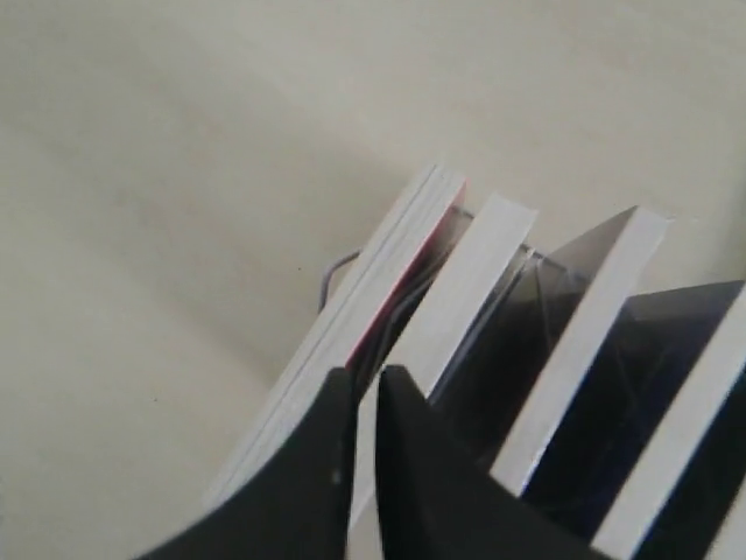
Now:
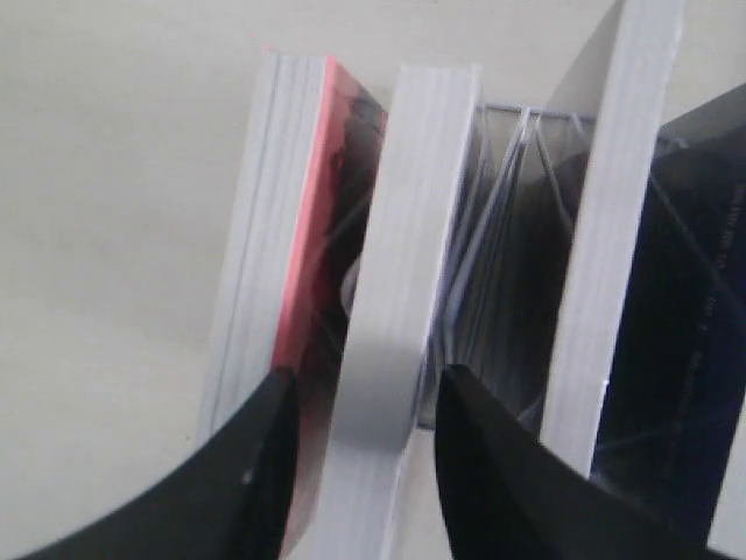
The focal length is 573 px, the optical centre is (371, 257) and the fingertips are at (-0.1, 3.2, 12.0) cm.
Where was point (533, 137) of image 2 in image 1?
[532, 271]
